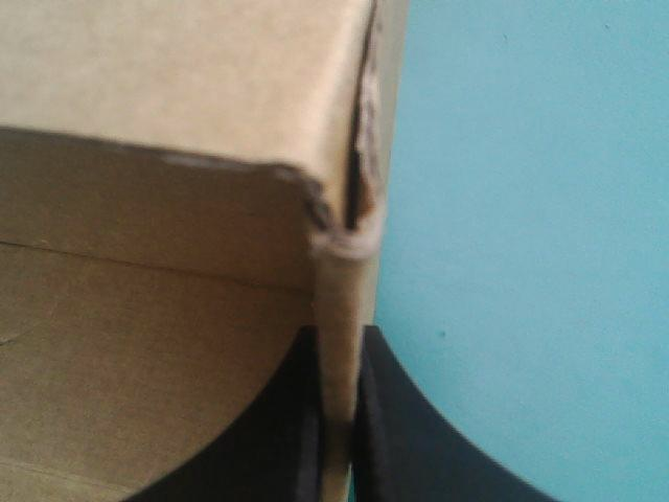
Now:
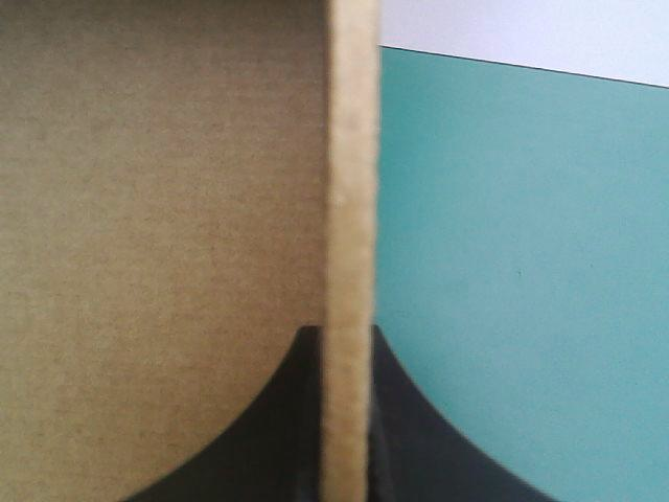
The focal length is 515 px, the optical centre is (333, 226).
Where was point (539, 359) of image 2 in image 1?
[507, 159]
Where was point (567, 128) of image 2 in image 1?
out of view
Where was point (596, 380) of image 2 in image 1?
[583, 185]
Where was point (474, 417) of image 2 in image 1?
[411, 241]
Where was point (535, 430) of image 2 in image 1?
[496, 254]
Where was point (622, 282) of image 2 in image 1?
[628, 51]
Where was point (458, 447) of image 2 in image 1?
on the gripper
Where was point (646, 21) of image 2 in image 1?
out of view
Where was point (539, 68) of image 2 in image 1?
out of view
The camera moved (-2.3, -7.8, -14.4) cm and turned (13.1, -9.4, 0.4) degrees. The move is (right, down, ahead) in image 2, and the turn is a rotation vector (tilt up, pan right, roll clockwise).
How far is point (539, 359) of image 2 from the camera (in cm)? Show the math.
Same point in image 1: (507, 159)
Lens distortion: small
Corrected for the turn = (507, 159) rotated by (-13.1, 9.4, -0.4) degrees = (607, 275)
Parallax in y = 275 - 359 = -84 px
Pixels from centre = 275 - 226 = 49 px
Depth = (focal length * move down - pixels from centre * move ahead) / parallax = (515 * (-7.8) - 49 * (-14.4)) / (-84) = (-4017 - (-705.6)) / (-84) = -3311.4 / (-84) = 39.4 cm
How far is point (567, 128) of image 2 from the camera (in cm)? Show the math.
Same point in image 1: out of view, so can't triangulate
Estimated depth ~ 47.8 cm
